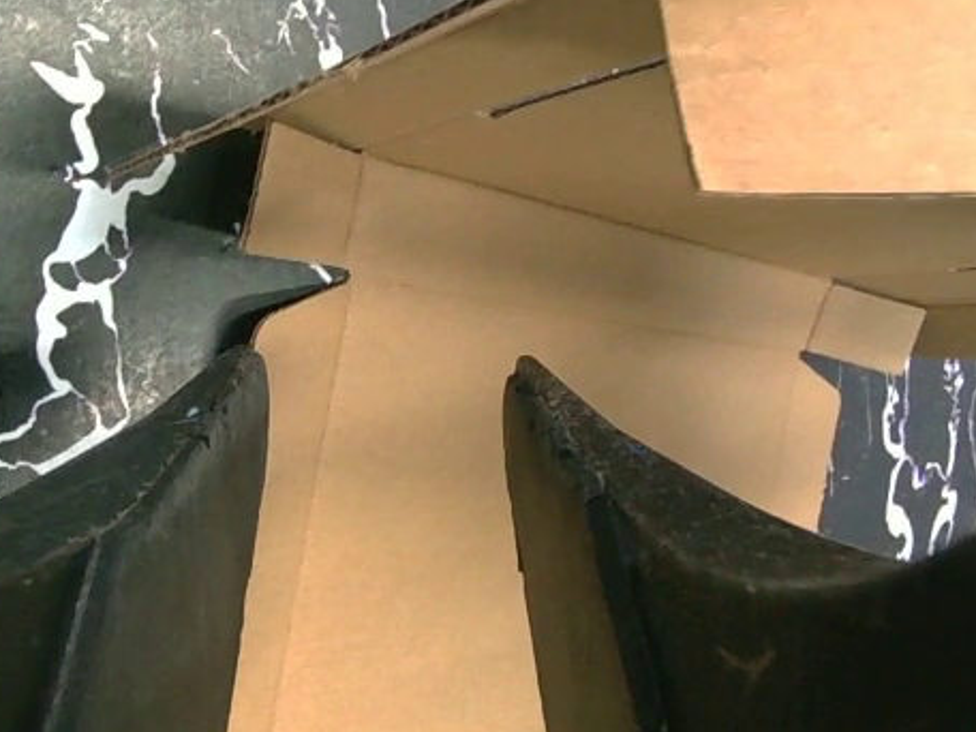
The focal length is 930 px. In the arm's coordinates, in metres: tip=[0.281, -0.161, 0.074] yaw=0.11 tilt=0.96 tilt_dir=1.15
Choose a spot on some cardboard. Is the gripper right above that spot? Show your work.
Cardboard: pixel (756, 144)
Where the gripper would land: (220, 326)
Gap right in the picture: about 0.003 m
Gap up in the picture: about 0.035 m
Picture right, in the arm's axes = (cos(yaw), sin(yaw)) = (cos(0.11), sin(0.11)) = (0.994, 0.110)
Picture up, in the arm's axes = (-sin(yaw), cos(yaw)) = (-0.110, 0.994)
Move = gap right * picture right + gap up * picture up = 0.003 * (0.994, 0.110) + 0.035 * (-0.110, 0.994) = (-0.001, 0.035) m
New position = tip + move = (0.281, -0.161) + (-0.001, 0.035) = (0.280, -0.126) m
Distance to move = sqrt((-0.001)^2 + 0.035^2) = 0.035 m
Lined up (within 0.02 m)? 0.035 >= 0.02, so no
